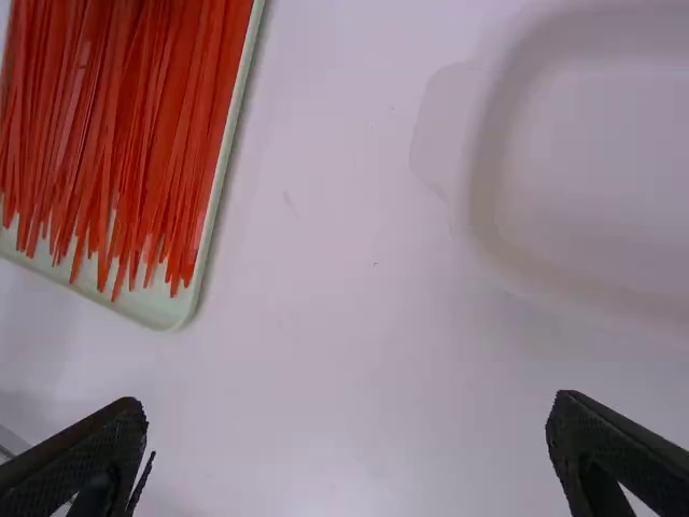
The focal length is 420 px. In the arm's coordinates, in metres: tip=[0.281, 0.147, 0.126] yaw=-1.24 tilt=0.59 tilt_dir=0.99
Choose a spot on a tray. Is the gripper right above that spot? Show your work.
Tray: pixel (163, 307)
Where the gripper would land: (456, 323)
Offset right in the picture: about -0.220 m
Offset up in the picture: about 0.004 m
Picture right, in the arm's axes = (cos(yaw), sin(yaw)) = (cos(-1.24), sin(-1.24)) = (0.325, -0.946)
Picture up, in the arm's axes = (-sin(yaw), cos(yaw)) = (0.946, 0.325)
Move = offset right * picture right + offset up * picture up = -0.220 * (0.325, -0.946) + 0.004 * (0.946, 0.325) = (-0.068, 0.209) m
New position = tip + move = (0.281, 0.147) + (-0.068, 0.209) = (0.213, 0.356) m
Distance to move = sqrt((-0.068)^2 + 0.209^2) = 0.220 m
Lined up (within 0.02 m)? 0.220 >= 0.02, so no
